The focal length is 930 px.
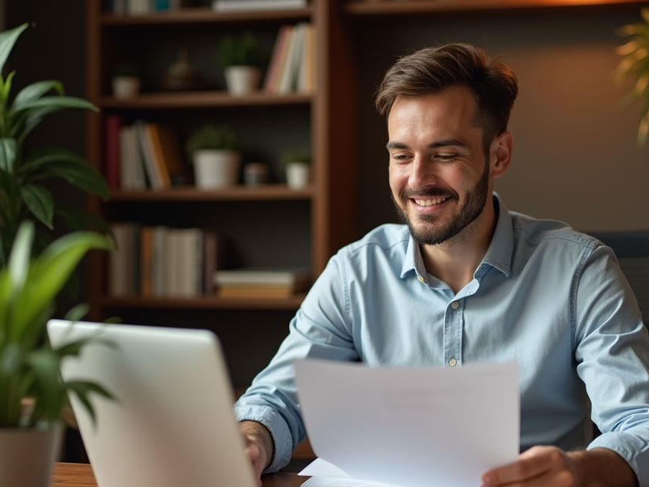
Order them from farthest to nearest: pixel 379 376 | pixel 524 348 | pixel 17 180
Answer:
pixel 17 180 > pixel 524 348 > pixel 379 376

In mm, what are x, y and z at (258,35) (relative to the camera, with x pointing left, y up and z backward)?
(251, 792, -3555)

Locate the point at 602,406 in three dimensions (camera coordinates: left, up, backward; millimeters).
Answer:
(-438, -258, -1453)

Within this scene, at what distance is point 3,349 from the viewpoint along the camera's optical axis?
961 mm

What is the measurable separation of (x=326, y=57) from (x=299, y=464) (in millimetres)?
1433

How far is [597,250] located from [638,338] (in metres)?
0.21

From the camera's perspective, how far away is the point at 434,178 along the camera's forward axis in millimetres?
1727

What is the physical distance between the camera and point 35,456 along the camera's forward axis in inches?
39.8

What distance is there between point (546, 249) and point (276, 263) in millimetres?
1968

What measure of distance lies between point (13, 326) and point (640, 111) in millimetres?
2796

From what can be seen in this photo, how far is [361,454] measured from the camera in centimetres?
116

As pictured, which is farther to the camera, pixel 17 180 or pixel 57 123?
pixel 57 123

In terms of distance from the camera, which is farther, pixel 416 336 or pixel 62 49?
pixel 62 49

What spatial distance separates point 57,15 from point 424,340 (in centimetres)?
258

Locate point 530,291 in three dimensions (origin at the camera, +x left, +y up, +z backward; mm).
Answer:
(-369, -87, -1655)

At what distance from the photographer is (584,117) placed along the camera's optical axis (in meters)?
3.35

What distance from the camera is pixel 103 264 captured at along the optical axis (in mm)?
3451

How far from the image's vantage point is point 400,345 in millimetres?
1705

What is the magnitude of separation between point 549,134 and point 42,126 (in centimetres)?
196

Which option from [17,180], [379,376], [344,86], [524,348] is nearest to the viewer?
[379,376]

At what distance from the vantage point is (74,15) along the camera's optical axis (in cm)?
368

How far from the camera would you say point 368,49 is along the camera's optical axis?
3520 mm

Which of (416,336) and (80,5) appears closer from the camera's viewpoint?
(416,336)
